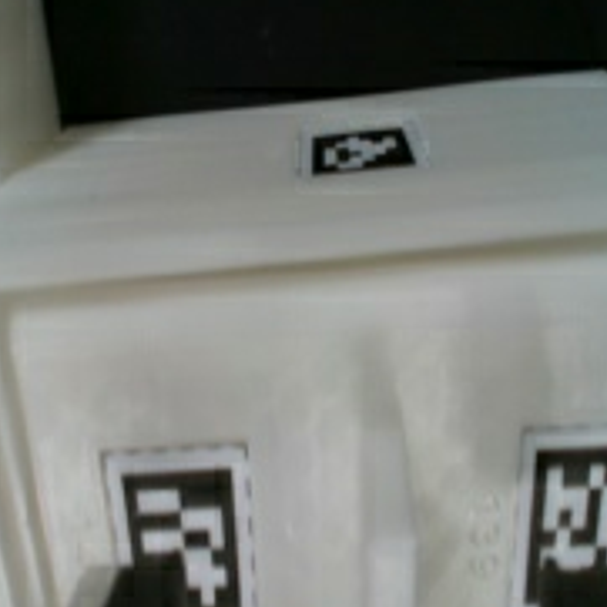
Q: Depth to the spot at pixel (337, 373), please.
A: 89 mm
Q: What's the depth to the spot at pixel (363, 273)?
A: 85 mm
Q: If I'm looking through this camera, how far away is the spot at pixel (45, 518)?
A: 96 mm
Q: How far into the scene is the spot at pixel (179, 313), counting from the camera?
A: 87 mm
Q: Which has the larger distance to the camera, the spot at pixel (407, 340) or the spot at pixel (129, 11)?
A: the spot at pixel (129, 11)
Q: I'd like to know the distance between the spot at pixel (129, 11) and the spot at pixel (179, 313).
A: 65 mm
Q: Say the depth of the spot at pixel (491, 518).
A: 94 mm
